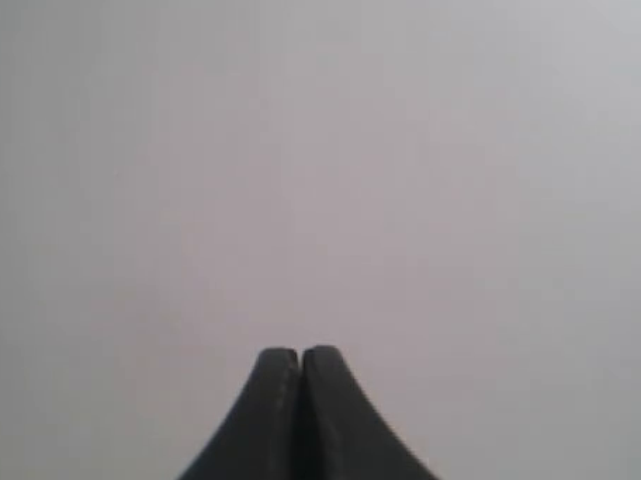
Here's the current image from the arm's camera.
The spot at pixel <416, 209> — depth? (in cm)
51.0 cm.
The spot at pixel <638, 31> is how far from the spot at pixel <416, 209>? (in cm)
Approximately 20.7 cm.
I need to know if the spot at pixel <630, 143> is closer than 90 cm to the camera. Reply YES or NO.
YES
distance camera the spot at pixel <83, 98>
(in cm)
Somewhere near 47.6 cm.
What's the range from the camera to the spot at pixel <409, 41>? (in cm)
The camera is 49.5 cm from the spot at pixel <409, 41>.
